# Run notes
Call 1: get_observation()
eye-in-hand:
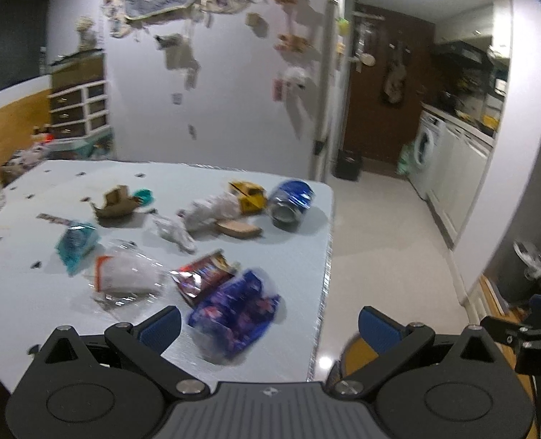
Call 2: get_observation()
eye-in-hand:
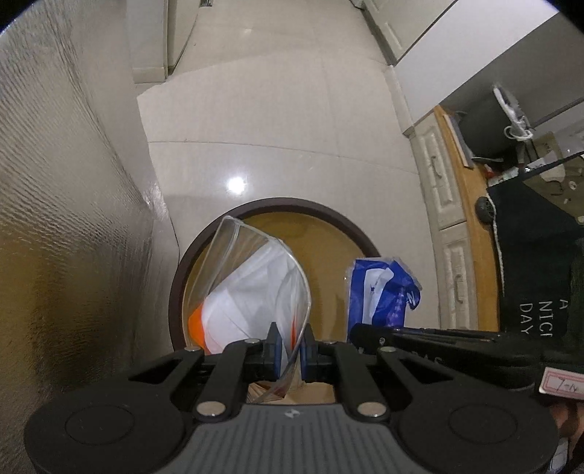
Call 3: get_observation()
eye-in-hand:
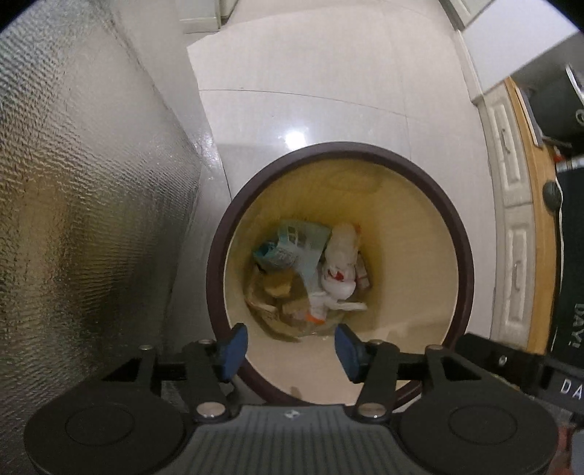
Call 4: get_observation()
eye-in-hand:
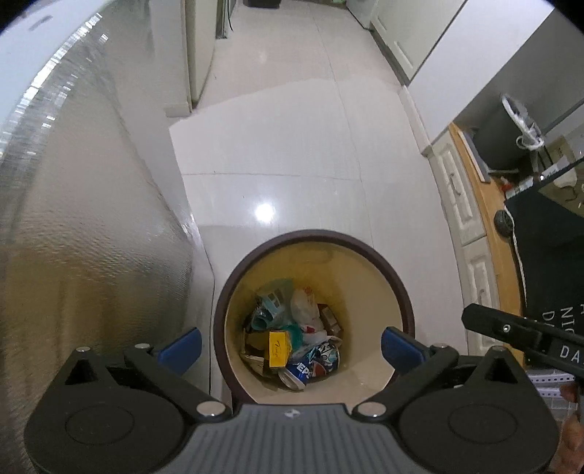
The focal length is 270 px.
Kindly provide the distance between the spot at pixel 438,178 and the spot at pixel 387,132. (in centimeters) 32.5 centimeters
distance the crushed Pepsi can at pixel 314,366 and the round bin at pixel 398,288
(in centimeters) 20.9 centimeters
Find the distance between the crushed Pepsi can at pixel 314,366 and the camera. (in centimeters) 44.9 centimeters
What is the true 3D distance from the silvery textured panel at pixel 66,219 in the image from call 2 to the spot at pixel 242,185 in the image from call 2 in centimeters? 70.7 centimeters
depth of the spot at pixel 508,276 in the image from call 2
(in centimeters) 72.7 centimeters
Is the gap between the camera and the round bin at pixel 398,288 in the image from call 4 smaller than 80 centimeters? yep
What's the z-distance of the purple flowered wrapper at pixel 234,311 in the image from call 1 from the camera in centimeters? 30.4 centimeters
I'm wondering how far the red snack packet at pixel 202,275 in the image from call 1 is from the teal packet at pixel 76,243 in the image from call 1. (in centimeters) 25.1 centimeters
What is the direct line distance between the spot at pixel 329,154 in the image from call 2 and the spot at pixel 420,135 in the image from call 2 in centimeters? 46.8 centimeters
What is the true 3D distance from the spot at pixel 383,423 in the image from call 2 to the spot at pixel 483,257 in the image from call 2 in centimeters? 97.2 centimeters
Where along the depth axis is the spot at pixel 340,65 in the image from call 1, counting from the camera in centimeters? 134.4 centimeters
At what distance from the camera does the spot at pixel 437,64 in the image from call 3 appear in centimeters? 79.6 centimeters
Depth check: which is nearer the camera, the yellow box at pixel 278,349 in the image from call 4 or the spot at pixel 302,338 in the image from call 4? the yellow box at pixel 278,349 in the image from call 4
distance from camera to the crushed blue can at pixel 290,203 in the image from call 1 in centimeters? 48.2 centimeters
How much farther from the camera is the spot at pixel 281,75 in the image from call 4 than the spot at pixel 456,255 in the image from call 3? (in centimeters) 85.9 centimeters
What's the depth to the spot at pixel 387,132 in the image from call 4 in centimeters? 111.8 centimeters
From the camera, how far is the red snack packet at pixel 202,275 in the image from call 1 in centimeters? 35.7 centimeters
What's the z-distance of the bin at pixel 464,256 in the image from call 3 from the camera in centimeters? 23.0 centimeters
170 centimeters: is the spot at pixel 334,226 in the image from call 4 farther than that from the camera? nope
